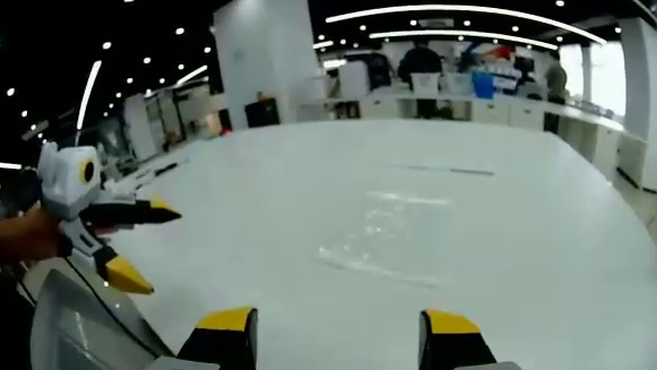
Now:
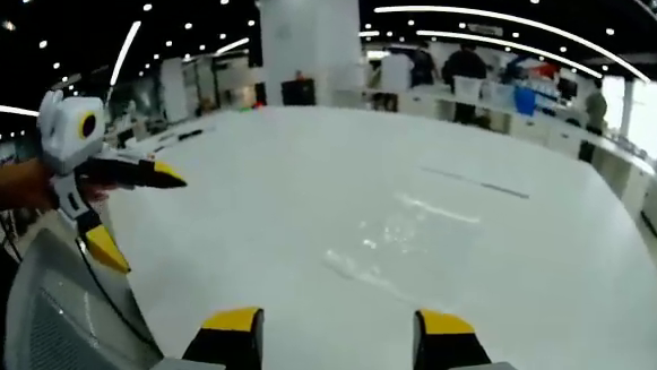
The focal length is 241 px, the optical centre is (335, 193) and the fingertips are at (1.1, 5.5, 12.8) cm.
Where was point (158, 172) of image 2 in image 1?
[154, 208]
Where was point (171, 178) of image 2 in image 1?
[166, 212]
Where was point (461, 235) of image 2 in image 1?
[438, 218]
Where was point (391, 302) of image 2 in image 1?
[382, 283]
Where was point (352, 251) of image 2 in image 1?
[339, 246]
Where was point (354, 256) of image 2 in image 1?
[342, 249]
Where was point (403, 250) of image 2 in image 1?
[385, 238]
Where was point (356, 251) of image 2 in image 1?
[343, 245]
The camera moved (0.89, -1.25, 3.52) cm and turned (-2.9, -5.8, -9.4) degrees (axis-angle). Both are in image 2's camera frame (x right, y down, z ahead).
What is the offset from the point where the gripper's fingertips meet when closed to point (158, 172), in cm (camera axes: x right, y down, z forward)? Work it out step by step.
Match in image 1: (154, 208)
Lens distortion: too large to triangulate
Estimated depth: about 23.7 cm
Right of the camera: about -21.8 cm
Down from the camera: about -2.6 cm
Offset = (right, down, depth) - fingertips = (-21.8, -2.6, 23.7) - (1.1, 5.5, 12.8) = (-22.9, -8.1, 10.9) cm
Between the fingers? no
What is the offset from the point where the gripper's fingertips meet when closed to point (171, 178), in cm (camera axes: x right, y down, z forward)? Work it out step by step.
Match in image 1: (166, 212)
Lens distortion: too large to triangulate
Estimated depth: about 25.0 cm
Right of the camera: about -20.7 cm
Down from the camera: about -2.0 cm
Offset = (right, down, depth) - fingertips = (-20.7, -2.0, 25.0) - (1.1, 5.5, 12.8) = (-21.8, -7.5, 12.2) cm
Between the fingers? no
